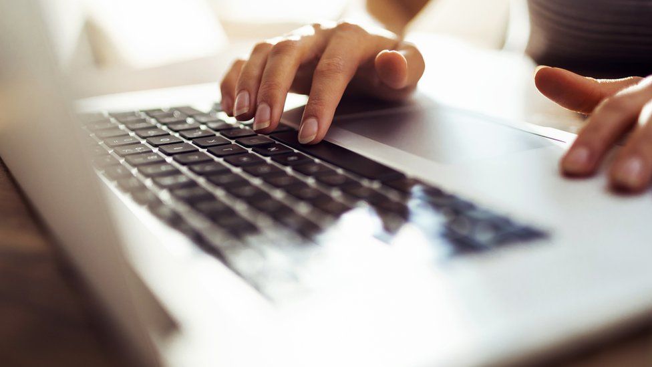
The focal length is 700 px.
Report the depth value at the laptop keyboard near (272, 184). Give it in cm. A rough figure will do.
34 centimeters
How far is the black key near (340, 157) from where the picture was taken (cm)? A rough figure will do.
38 centimeters
